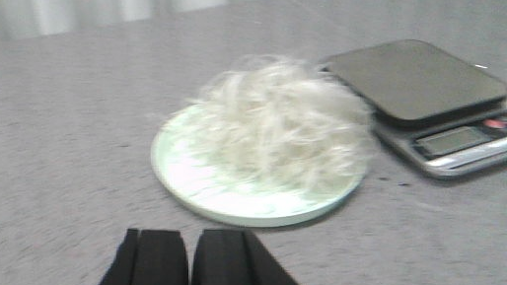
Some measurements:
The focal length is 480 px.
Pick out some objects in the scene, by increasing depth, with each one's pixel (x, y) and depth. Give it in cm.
white shredded paper: [277, 123], 38.3 cm
light green plate: [194, 183], 40.7 cm
digital kitchen scale: [438, 110], 43.7 cm

